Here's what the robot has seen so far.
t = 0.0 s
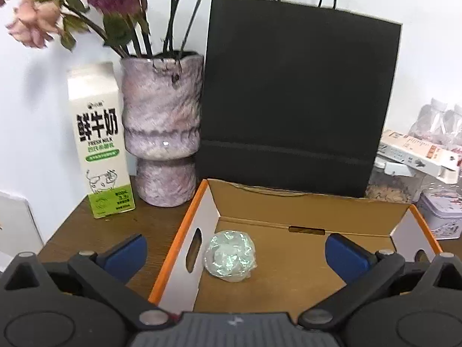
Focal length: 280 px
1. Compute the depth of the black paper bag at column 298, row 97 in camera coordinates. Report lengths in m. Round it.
0.35
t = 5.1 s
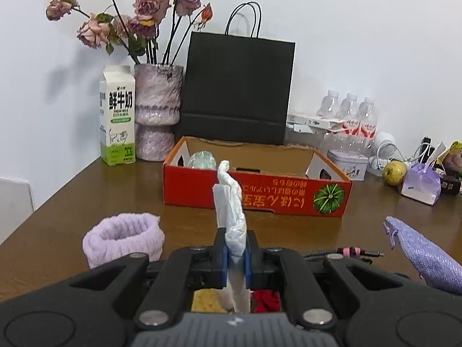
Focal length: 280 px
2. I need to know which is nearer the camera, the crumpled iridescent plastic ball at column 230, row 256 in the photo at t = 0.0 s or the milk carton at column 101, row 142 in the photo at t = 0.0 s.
crumpled iridescent plastic ball
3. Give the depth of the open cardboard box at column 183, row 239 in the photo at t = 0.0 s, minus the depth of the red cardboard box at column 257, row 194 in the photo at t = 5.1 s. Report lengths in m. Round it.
-0.17
